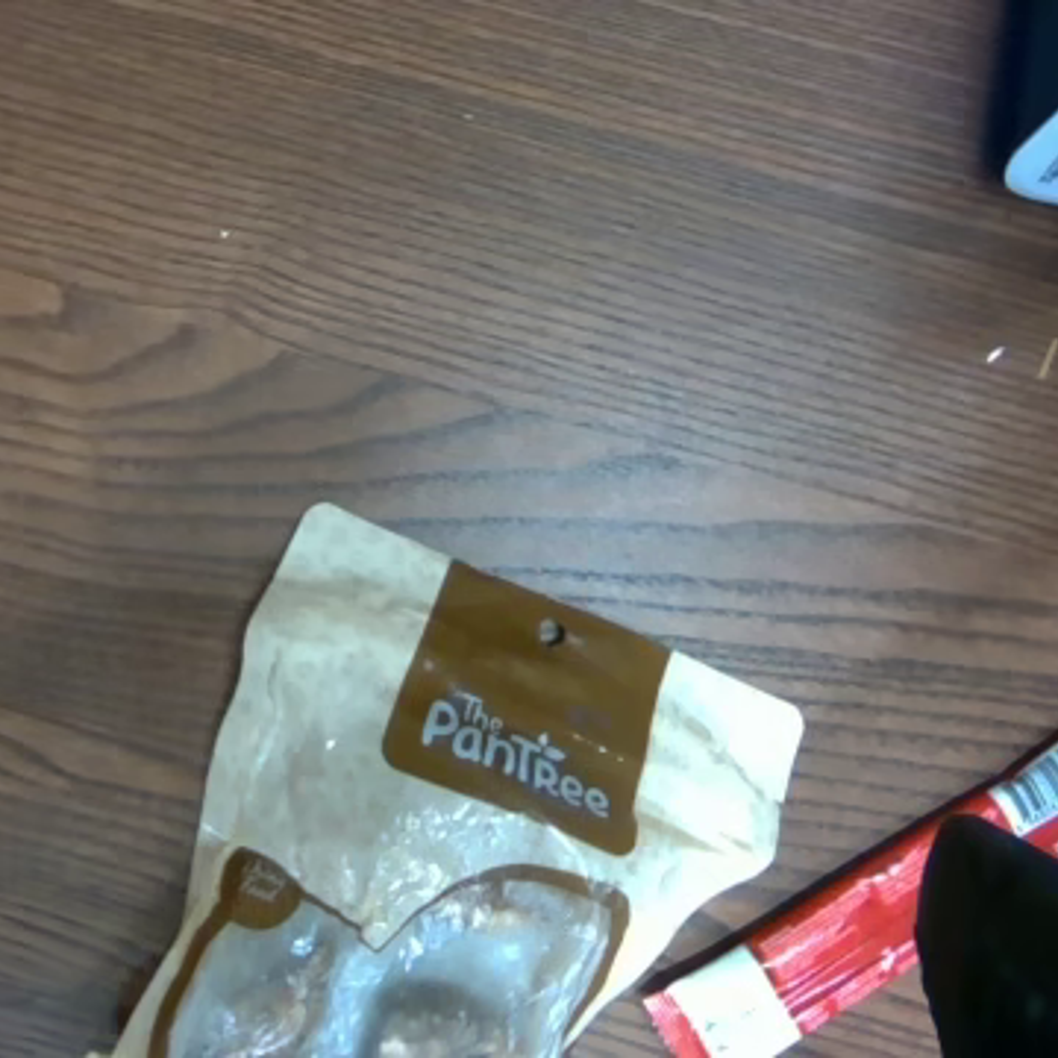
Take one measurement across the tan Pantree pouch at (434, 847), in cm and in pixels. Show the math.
Physical size ≈ 13.5 cm
Edge pixels: (211, 777), (679, 924)
Size in the image = √((679 - 211)² + (924 - 777)²) = 491 px
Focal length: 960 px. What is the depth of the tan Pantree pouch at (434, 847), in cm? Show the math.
Distance from the camera = focal length · physical size / size in the image = 960 · 13.5 / 491 = 26.4 cm
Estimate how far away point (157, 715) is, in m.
0.275
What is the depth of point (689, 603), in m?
0.282
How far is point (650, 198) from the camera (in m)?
0.292
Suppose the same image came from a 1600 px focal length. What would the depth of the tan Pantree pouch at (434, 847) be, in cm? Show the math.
Distance from the camera = focal length · physical size / size in the image = 1600 · 13.5 / 491 = 44.0 cm
